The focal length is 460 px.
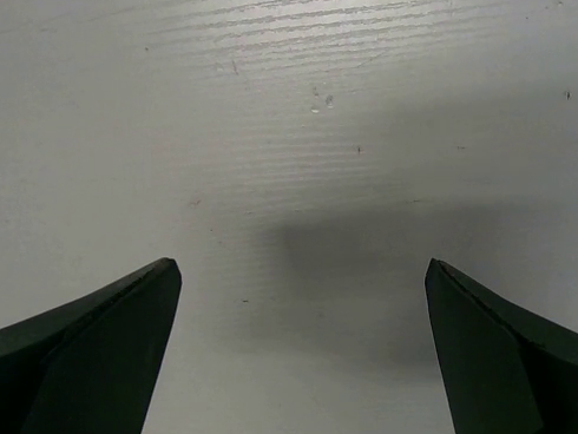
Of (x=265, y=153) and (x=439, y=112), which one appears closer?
(x=439, y=112)

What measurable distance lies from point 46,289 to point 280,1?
7.24 inches

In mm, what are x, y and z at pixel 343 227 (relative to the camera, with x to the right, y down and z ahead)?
(24, 4, 201)

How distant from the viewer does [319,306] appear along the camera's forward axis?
8.49 inches

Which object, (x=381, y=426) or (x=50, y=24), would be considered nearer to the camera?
(x=50, y=24)

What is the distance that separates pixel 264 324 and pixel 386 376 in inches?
2.52

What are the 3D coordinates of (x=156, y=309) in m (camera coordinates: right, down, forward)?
(-0.037, 0.026, 0.133)

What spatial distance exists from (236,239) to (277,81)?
0.239 feet

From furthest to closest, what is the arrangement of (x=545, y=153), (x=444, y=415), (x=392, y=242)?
(x=444, y=415) > (x=392, y=242) > (x=545, y=153)

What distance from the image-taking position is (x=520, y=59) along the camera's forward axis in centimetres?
16.6

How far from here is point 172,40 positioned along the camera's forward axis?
0.191 metres

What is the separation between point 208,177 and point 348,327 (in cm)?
9.4

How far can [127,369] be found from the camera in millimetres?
115

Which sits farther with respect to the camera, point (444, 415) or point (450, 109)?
point (444, 415)

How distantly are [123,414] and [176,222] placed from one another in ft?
0.378

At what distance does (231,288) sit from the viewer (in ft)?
0.730

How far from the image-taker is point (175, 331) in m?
0.237

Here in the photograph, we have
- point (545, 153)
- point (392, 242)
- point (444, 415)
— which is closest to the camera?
point (545, 153)

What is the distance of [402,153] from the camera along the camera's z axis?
18.6 centimetres

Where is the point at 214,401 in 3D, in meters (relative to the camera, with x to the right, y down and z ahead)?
(-0.039, 0.098, 0.247)

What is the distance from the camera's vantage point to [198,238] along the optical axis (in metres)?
0.218

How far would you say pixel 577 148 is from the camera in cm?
17.1

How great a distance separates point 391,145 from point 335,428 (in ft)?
0.488
